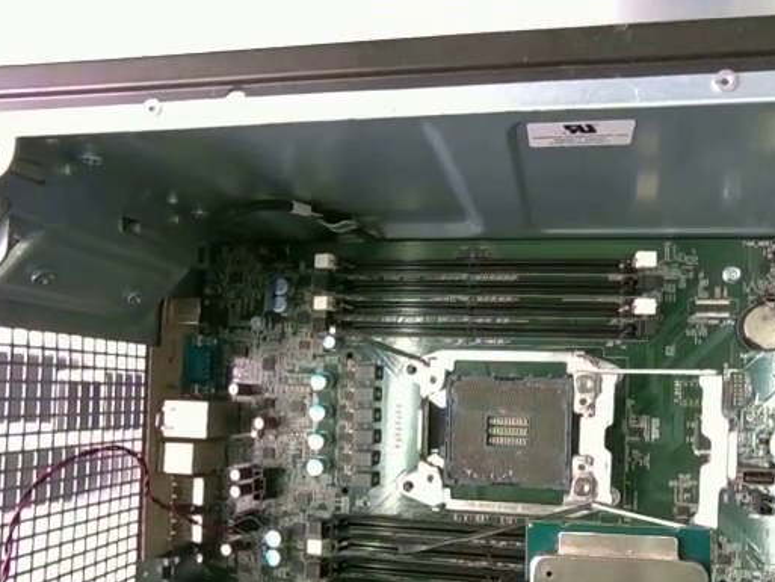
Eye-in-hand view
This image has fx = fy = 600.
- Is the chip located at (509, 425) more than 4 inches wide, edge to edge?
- no
